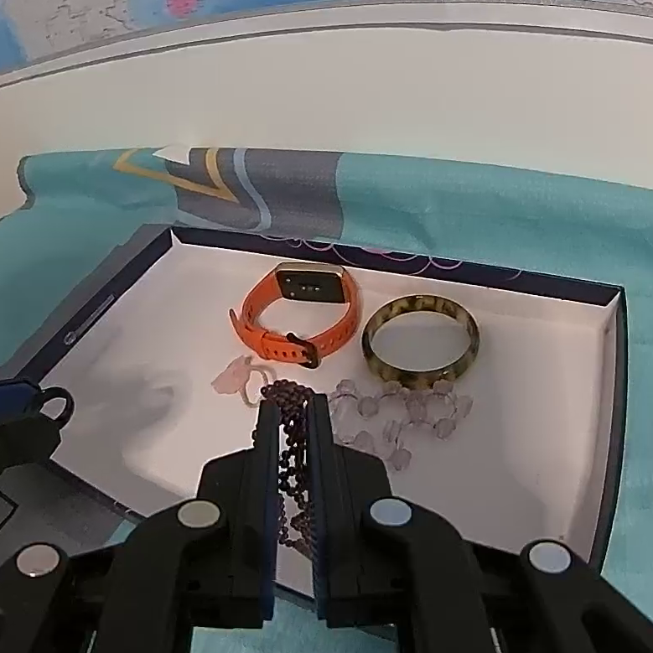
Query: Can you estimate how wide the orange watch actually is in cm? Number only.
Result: 6.8
